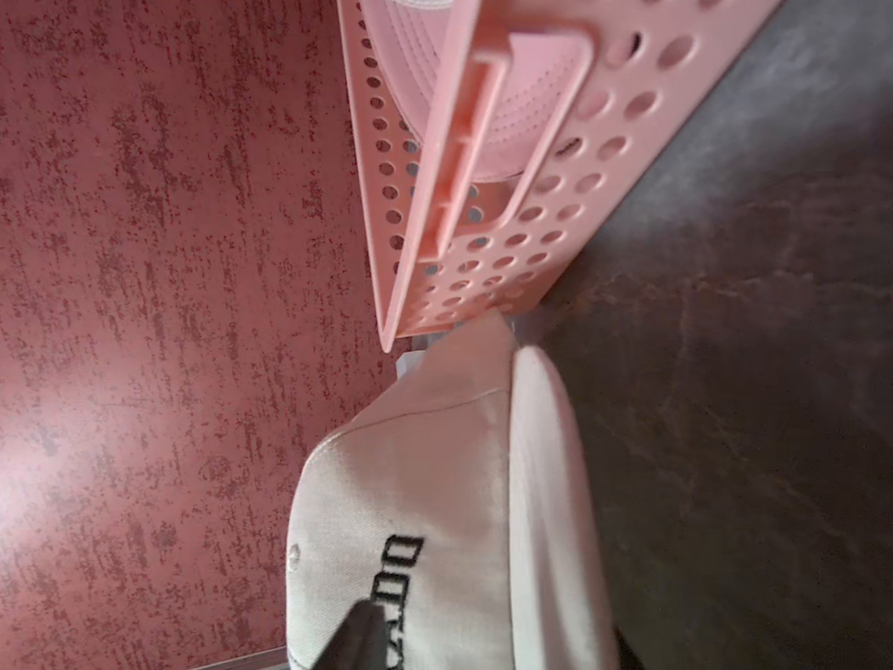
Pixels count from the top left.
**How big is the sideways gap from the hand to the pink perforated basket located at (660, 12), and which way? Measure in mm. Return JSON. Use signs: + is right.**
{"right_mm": 40}

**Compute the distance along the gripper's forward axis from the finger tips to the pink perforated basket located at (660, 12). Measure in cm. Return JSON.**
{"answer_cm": 6.0}

